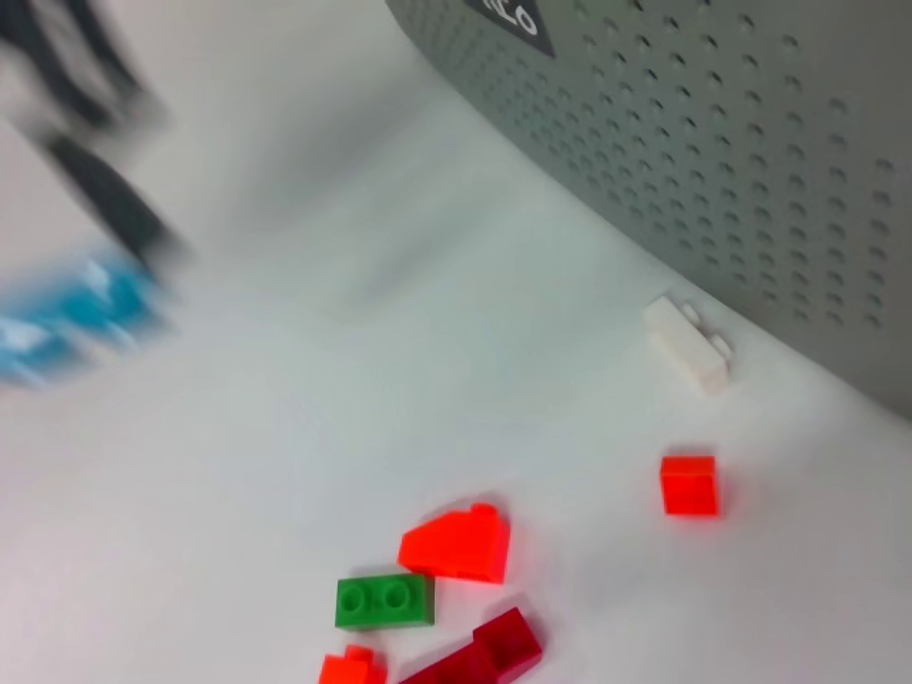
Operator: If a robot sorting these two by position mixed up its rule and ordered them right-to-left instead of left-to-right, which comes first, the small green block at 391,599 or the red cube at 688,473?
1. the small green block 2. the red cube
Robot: 2
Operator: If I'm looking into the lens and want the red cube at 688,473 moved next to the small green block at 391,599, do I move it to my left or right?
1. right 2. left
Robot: 1
